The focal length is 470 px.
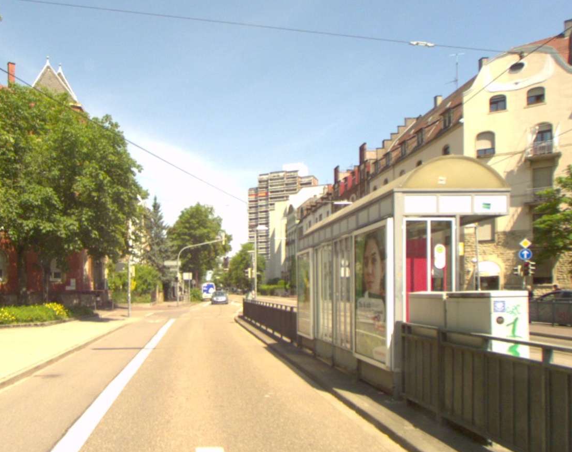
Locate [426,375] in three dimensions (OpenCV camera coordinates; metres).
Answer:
(1.41, 1.58, 5.23)

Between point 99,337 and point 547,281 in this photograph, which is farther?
point 547,281

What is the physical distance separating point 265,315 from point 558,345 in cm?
812

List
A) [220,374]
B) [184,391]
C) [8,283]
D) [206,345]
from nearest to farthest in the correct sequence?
[184,391] → [220,374] → [206,345] → [8,283]

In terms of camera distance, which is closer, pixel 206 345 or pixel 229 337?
pixel 206 345

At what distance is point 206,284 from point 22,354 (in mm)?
54200

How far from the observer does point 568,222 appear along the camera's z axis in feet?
120

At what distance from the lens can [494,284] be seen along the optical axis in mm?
42402

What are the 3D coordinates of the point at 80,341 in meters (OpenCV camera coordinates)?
(-6.31, 3.49, 13.24)

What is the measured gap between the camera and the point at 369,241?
21.5ft

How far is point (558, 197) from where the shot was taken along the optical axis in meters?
38.5

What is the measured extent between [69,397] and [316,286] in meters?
5.17

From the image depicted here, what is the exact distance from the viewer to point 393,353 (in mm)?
5901

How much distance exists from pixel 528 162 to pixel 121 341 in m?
37.4

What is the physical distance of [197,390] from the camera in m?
7.23

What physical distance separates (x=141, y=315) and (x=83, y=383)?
2193 centimetres

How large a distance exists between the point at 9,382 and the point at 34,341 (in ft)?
20.7

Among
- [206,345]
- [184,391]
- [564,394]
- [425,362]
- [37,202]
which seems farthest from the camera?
[37,202]

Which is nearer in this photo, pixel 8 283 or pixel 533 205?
pixel 8 283

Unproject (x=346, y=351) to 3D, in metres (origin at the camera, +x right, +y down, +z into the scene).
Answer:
(0.88, 2.01, 7.67)

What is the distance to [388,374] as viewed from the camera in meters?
5.85

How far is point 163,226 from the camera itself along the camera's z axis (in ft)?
186

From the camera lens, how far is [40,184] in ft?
72.3
